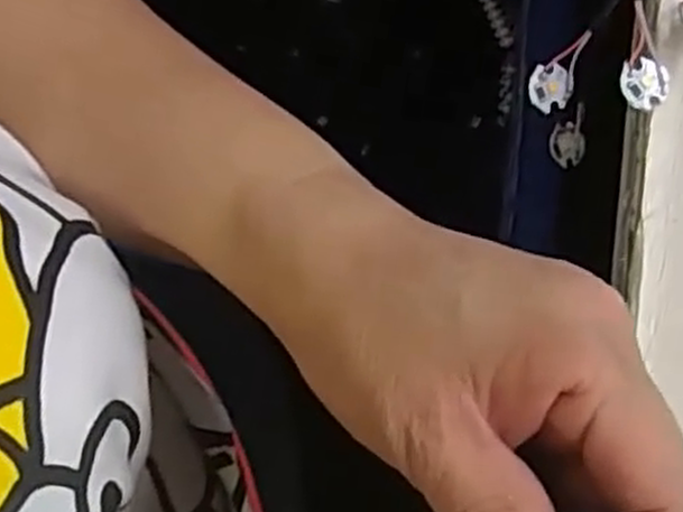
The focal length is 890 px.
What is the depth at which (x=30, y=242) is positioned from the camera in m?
0.210

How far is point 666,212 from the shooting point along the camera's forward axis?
9.53 inches

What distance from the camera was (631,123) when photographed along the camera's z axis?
251mm

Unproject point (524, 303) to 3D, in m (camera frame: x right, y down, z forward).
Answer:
(0.037, 0.010, 0.175)

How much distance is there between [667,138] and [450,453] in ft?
0.412

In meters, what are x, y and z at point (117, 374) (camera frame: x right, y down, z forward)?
(-0.053, 0.029, 0.221)

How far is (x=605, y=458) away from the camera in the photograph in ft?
0.551

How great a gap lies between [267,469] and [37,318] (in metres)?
0.175

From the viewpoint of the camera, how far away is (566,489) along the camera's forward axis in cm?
18.5

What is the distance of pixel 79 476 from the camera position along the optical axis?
204 mm

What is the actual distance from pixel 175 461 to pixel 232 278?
92 mm

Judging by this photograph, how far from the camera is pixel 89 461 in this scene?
0.680 ft

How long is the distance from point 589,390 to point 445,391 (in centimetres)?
2.9

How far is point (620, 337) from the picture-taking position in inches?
6.67

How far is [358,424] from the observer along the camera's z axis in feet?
0.639

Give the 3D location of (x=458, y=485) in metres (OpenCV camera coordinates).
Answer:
(0.023, 0.046, 0.172)
